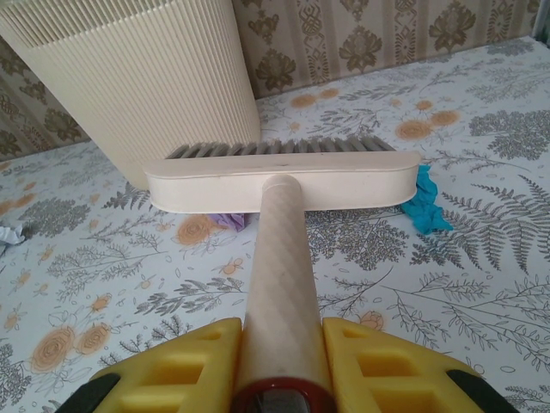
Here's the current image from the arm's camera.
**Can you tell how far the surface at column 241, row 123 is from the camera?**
0.409 m

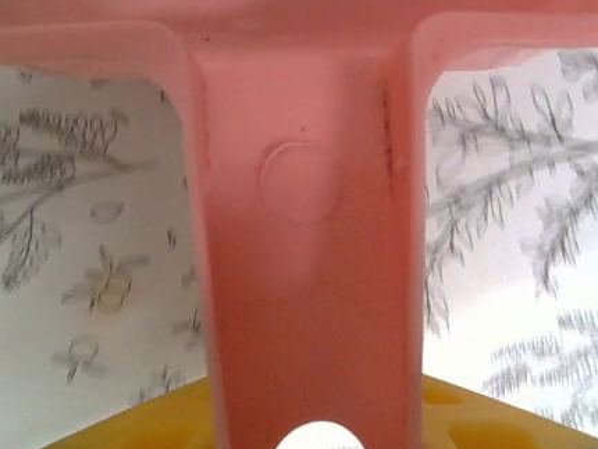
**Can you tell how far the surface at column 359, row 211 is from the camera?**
0.067 m

